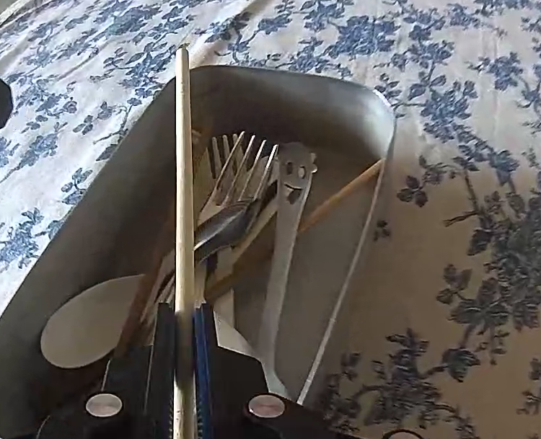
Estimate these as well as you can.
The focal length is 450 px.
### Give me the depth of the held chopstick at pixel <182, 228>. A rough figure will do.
146 millimetres

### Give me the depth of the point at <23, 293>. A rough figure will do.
161 millimetres

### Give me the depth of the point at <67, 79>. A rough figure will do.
340 millimetres

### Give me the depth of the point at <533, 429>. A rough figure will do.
154 millimetres

